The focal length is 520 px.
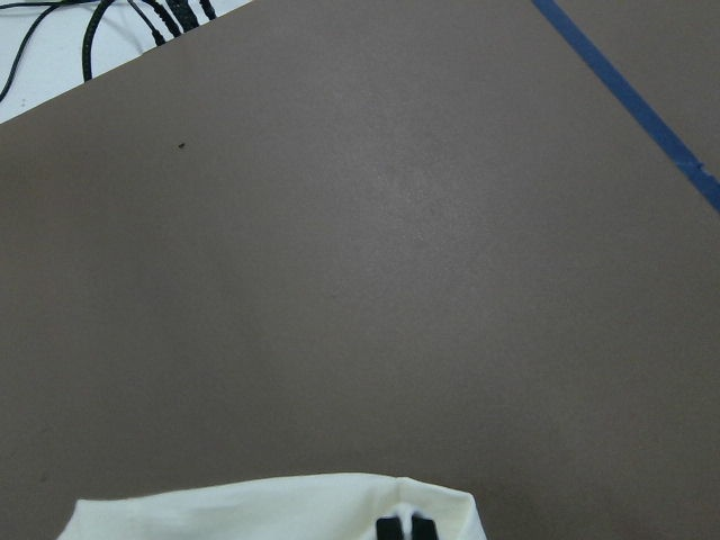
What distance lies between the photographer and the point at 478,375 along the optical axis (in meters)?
0.221

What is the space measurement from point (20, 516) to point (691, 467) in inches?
10.92

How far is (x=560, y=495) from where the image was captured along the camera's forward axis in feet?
0.653

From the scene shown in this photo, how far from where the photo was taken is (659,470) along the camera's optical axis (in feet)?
0.647

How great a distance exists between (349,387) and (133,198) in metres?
0.159

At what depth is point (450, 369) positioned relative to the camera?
0.733 feet

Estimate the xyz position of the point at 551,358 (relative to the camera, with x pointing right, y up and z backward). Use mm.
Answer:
(80, -38, -219)

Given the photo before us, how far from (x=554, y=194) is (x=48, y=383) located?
25.7 cm

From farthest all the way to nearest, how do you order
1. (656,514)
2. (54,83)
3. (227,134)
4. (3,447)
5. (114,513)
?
(54,83) > (227,134) > (3,447) > (114,513) > (656,514)

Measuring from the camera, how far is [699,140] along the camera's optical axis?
0.246 metres

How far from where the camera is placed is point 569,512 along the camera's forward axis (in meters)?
0.196

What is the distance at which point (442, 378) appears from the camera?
22.2 cm

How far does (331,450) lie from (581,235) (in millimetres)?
146

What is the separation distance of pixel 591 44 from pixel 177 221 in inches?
9.38

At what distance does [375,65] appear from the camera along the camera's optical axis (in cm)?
29.2

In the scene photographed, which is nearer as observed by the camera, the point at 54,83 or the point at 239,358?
the point at 239,358

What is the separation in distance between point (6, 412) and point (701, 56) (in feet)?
1.262

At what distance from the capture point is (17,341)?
0.851 feet

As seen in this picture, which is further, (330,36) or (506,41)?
(330,36)

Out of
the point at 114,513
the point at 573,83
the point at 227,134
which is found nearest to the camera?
the point at 114,513

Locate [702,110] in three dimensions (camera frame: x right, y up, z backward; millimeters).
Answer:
(166, 77, -252)

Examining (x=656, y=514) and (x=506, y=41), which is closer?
(x=656, y=514)

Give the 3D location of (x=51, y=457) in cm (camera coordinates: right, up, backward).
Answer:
(-14.0, -8.5, -23.4)
